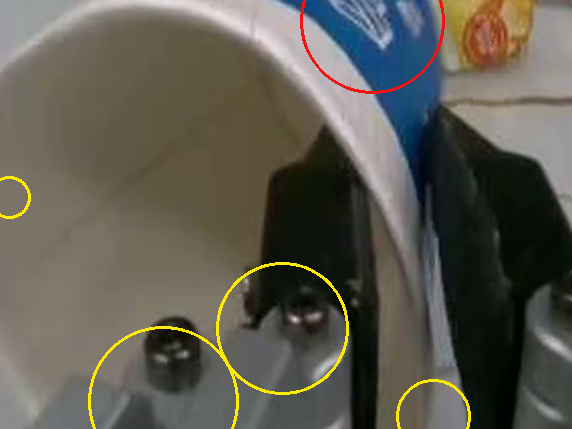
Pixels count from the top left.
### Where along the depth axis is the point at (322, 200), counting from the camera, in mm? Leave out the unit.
102

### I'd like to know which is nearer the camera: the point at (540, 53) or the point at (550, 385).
point at (550, 385)

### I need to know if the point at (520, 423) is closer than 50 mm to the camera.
no

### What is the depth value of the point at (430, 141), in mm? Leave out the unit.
123

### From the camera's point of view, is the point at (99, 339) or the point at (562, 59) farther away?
point at (562, 59)

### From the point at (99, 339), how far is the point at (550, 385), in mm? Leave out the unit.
98

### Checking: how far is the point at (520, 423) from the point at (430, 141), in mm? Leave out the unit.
49

